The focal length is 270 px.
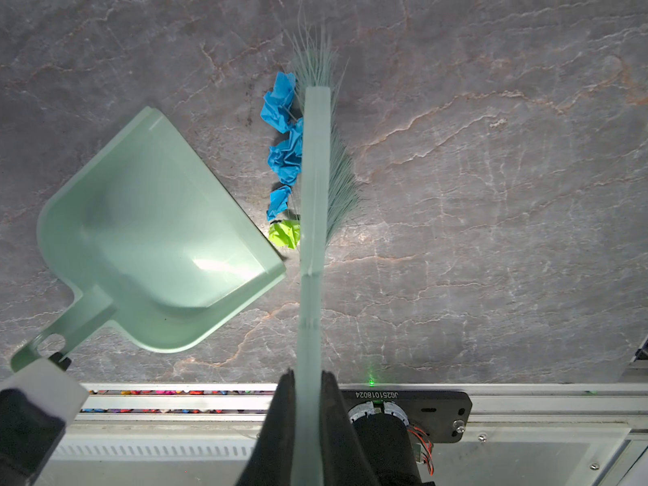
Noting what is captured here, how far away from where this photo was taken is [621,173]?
0.682 ft

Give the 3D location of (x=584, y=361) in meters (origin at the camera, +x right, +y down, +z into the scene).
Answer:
(0.254, 0.109, 0.290)

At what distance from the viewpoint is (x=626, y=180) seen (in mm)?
210

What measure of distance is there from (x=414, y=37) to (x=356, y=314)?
0.649 feet

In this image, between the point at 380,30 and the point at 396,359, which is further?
the point at 396,359

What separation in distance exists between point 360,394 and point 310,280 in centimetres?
23.5

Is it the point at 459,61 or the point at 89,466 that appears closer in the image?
the point at 459,61

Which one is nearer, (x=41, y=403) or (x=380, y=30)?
(x=41, y=403)

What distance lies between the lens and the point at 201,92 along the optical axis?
6.67 inches

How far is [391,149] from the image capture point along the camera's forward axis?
19.1cm

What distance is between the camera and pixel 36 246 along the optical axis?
0.688 ft

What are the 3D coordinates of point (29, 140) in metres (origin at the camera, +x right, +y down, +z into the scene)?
(-0.208, -0.068, 0.176)

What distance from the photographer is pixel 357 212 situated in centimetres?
21.0

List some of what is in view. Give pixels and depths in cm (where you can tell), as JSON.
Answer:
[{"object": "table", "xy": [501, 168], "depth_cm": 20.2}, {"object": "brush", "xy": [313, 168]}, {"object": "dustpan", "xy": [146, 219], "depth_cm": 20.2}]

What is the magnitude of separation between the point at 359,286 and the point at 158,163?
182 mm

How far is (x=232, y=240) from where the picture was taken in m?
0.21

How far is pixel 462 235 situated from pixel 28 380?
10.59 inches

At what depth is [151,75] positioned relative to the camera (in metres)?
0.16
